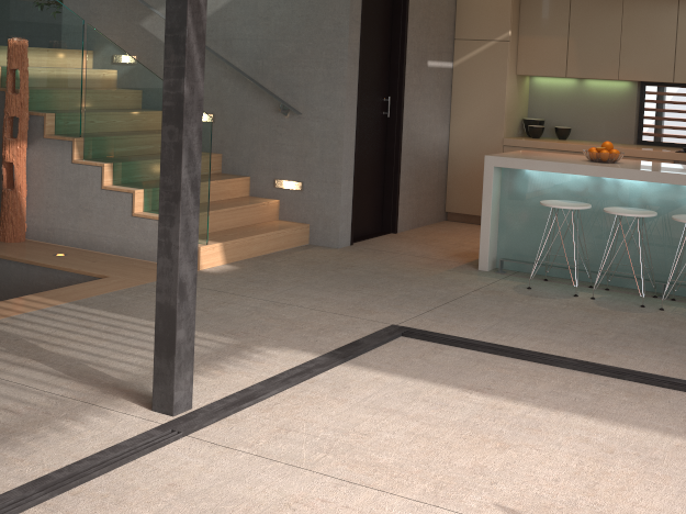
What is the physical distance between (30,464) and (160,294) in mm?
845

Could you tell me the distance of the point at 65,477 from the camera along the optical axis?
3719 mm

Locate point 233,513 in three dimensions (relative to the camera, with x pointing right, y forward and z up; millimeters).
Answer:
(-372, 3515, -872)

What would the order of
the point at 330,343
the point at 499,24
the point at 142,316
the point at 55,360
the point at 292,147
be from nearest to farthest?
1. the point at 55,360
2. the point at 330,343
3. the point at 142,316
4. the point at 292,147
5. the point at 499,24

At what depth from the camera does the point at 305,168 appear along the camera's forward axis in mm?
8304

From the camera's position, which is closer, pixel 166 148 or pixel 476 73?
pixel 166 148

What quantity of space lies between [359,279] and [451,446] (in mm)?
3041

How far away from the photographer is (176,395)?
4.33 meters

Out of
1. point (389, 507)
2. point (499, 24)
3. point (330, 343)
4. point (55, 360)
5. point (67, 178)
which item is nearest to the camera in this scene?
point (389, 507)

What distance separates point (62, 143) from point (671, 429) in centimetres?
528

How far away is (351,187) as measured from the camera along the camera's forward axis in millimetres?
8283

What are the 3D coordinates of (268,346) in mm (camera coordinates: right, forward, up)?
(-400, 5398, -475)

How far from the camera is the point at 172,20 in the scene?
4.05 metres

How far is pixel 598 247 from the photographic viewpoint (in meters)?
7.22

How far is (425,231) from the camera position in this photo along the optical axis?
365 inches

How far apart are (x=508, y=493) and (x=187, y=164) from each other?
1853 mm

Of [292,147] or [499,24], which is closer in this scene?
[292,147]

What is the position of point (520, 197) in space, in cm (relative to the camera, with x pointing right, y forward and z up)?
(138, 748, 46)

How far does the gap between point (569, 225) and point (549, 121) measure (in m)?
3.05

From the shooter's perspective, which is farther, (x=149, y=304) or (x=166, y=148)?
(x=149, y=304)

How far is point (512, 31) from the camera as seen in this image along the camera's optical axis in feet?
30.5

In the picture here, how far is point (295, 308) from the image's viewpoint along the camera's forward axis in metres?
6.24

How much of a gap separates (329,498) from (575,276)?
3.66 metres
